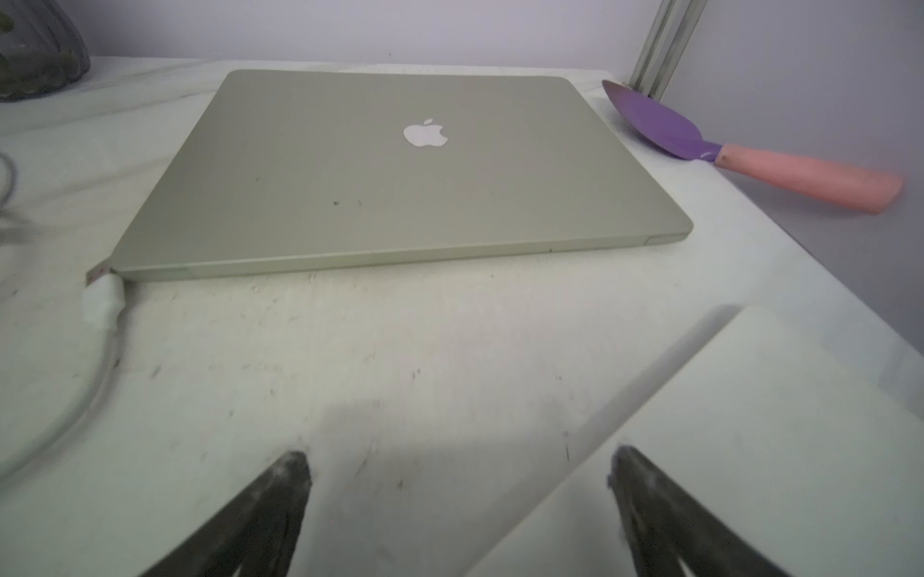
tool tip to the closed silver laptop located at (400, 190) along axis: 5 inches.
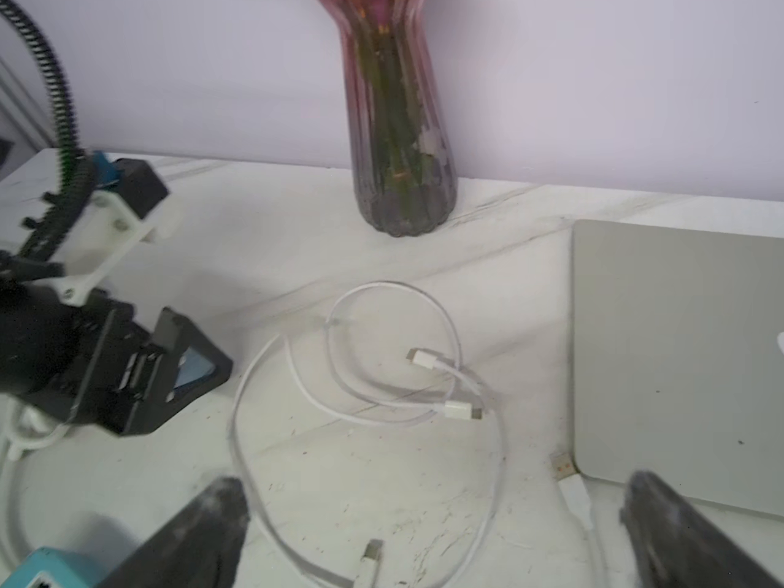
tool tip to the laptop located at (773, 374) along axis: 6 inches.
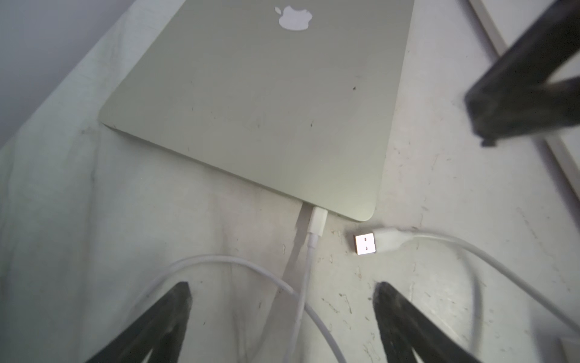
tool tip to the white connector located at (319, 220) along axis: 2 inches.
